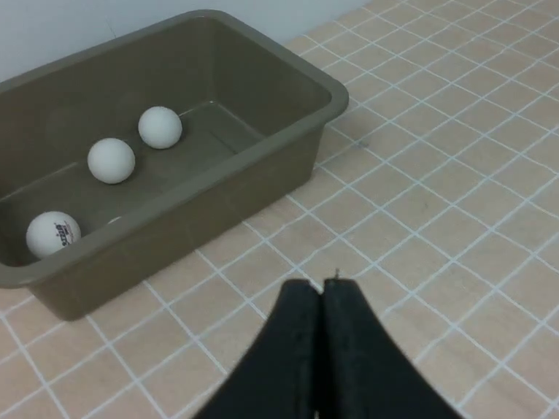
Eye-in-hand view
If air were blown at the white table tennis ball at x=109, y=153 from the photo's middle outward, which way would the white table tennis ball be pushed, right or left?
Left
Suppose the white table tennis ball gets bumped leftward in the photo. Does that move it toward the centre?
No
